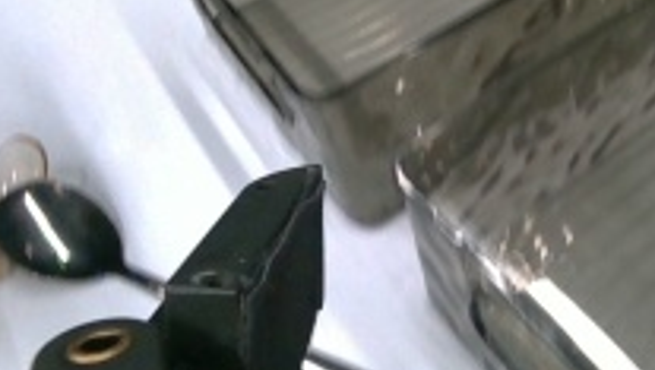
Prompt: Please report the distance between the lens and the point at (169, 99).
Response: roughly 326mm

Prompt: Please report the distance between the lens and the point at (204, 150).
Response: roughly 304mm

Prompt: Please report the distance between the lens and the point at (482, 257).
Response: roughly 160mm

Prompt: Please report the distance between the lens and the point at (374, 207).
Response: roughly 252mm

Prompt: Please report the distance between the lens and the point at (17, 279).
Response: roughly 287mm

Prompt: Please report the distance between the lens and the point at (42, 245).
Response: roughly 274mm

